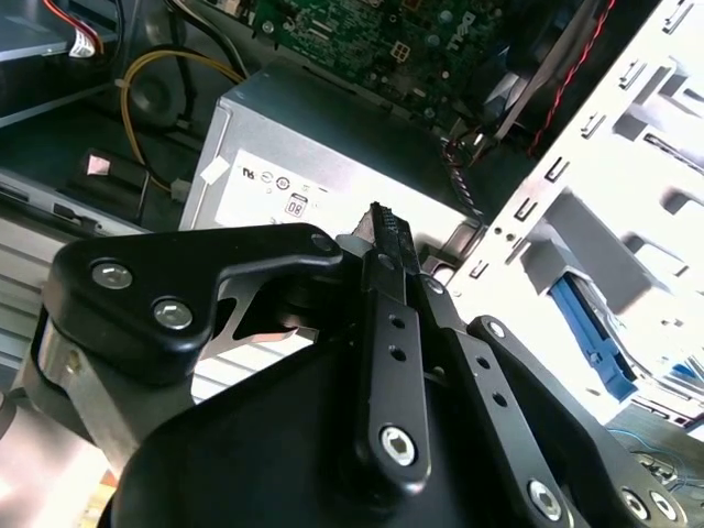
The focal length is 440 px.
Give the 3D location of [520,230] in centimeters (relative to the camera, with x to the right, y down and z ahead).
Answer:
(8.1, -1.5, 20.6)

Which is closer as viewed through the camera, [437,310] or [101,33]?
[437,310]

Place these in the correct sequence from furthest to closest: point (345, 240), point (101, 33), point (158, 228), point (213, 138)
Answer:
point (101, 33), point (158, 228), point (213, 138), point (345, 240)

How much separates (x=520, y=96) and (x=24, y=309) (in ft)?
1.717

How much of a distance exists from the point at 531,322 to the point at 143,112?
0.412m

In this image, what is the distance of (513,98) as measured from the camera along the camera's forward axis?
0.211m

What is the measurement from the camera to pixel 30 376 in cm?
8.5

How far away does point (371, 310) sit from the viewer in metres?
0.092

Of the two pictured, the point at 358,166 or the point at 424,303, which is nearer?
the point at 424,303

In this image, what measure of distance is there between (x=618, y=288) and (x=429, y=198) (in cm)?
15.1

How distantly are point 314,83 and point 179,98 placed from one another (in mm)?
111

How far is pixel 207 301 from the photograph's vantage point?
78 millimetres

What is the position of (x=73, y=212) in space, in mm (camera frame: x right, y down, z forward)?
(-139, -24, 215)

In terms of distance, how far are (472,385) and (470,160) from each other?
230 mm

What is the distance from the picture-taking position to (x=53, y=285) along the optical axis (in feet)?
0.235

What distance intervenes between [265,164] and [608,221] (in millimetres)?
319

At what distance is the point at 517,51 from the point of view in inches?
8.37

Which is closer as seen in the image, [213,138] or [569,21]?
[569,21]

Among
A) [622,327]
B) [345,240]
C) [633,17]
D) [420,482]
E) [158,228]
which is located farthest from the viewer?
[622,327]

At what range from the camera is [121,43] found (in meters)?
0.306

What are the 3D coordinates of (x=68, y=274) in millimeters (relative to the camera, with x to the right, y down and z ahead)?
(-46, 2, 71)

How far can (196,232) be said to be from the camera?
9.5 centimetres

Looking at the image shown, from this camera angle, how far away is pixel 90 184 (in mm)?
217
